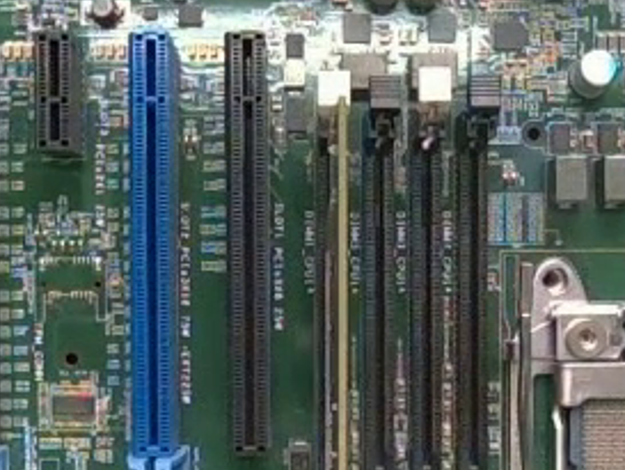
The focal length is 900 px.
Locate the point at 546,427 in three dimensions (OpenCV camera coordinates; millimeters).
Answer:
(52, 43, 198)

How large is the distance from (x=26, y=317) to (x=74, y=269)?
15 mm

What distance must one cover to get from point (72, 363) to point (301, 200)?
0.062 m

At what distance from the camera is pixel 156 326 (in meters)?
0.192

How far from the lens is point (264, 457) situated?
198 millimetres

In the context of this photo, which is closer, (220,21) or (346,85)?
(346,85)

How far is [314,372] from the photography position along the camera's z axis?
199mm

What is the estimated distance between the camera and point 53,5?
203 mm

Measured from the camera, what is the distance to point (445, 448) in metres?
0.197

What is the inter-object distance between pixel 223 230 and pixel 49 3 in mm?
64

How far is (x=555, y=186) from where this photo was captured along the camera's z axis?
0.199 metres

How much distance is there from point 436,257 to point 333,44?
5.2cm

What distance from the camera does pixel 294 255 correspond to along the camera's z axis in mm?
200

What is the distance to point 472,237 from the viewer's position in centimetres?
20.0

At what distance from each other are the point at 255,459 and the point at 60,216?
0.069 m

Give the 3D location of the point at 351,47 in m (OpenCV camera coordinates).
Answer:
(0.009, -0.041, 0.203)

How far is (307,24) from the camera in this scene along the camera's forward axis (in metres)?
0.203

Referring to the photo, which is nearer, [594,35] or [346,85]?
[346,85]

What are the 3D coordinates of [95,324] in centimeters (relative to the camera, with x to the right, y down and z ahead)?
(-4.8, 2.0, 19.9)

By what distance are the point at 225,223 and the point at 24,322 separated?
50mm
